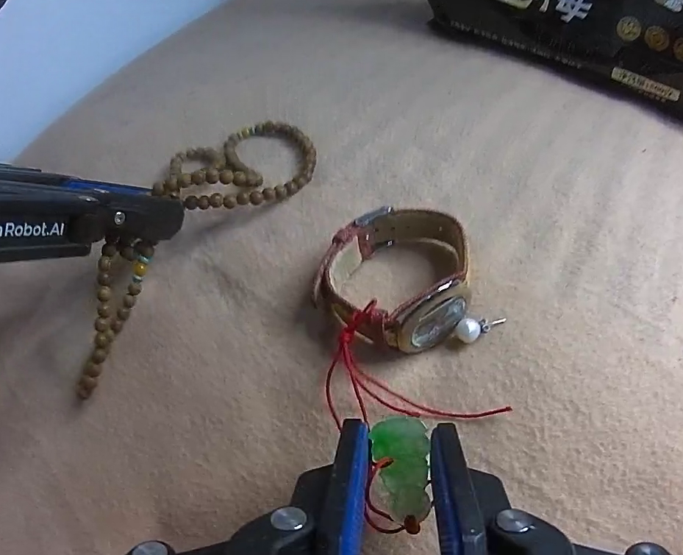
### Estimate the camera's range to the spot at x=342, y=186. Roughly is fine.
22 cm.

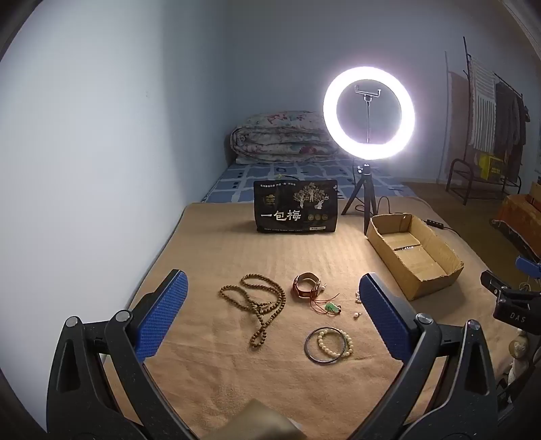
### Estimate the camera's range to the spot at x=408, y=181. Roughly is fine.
186 cm.

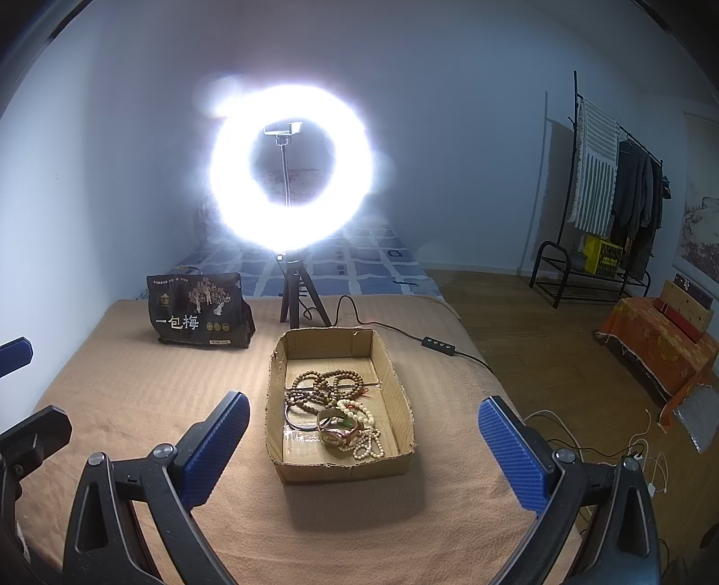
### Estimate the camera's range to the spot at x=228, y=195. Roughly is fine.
41 cm.

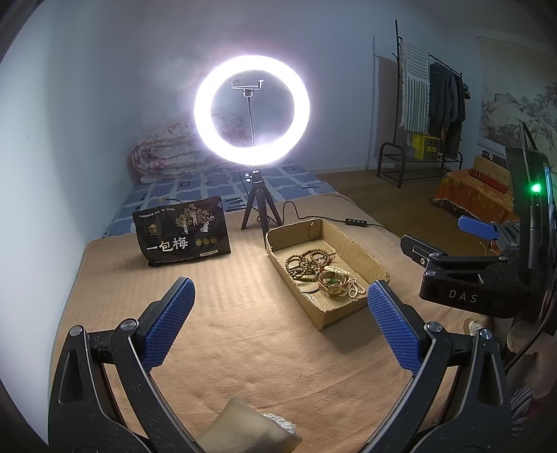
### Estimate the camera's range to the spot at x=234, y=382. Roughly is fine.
26 cm.

